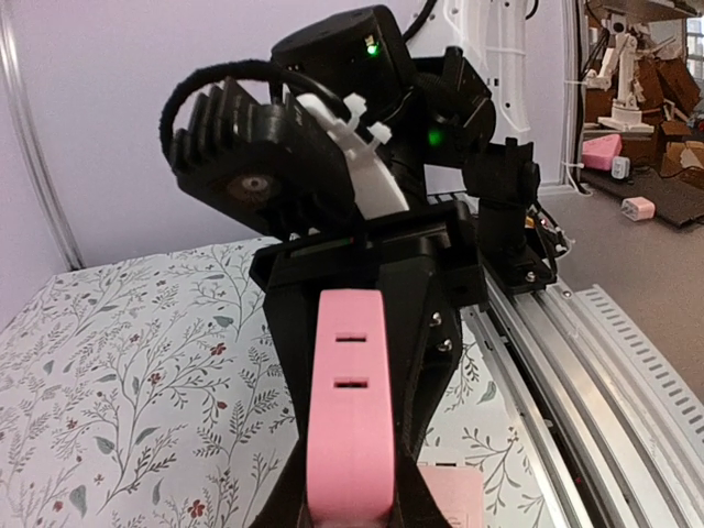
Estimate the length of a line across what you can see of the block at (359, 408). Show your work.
Actual size ~ 1.6 cm
Endpoints: (310, 408), (391, 408)
Size in pixels = 391 - 310 = 81 px
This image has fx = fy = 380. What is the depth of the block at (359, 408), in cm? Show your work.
Depth = focal length * actual size / size in pixels = 380 * 1.6 / 81 = 7.5 cm
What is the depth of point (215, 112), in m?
0.086
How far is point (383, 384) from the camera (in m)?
0.075
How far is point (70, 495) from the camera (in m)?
0.212
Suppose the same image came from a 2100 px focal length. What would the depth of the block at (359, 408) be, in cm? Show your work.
Depth = focal length * actual size / size in pixels = 2100 * 1.6 / 81 = 41.5 cm
